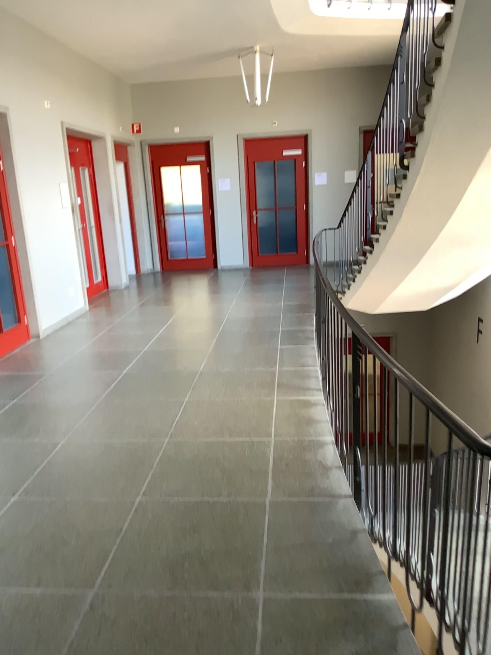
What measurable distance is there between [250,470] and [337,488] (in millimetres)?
504

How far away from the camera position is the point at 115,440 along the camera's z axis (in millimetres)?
3516

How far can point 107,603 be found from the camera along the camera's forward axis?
6.97 feet

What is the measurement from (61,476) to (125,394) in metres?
1.25

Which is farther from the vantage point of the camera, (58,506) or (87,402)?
(87,402)

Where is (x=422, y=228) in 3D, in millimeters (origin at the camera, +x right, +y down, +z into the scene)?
(1564, -815, 4773)

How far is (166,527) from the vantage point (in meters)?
2.59

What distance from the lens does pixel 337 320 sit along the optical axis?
11.2 ft

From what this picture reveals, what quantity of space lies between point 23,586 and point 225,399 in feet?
6.88

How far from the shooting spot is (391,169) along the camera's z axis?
453cm

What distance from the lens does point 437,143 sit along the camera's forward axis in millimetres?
3729

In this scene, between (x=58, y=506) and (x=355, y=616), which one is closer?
(x=355, y=616)

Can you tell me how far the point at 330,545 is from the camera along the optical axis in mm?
2418

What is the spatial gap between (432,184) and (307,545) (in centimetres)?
294

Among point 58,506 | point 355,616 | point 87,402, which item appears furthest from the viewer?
point 87,402

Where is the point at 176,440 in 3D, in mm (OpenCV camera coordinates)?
(-438, 772, 3496)

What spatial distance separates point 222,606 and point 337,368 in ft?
5.21

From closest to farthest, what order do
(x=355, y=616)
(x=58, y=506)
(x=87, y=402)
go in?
(x=355, y=616) < (x=58, y=506) < (x=87, y=402)

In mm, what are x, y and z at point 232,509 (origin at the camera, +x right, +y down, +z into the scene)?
(-59, 946, 2715)

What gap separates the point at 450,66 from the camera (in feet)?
10.2

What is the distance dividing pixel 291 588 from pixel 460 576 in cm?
68

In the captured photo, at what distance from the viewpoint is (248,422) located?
374 centimetres
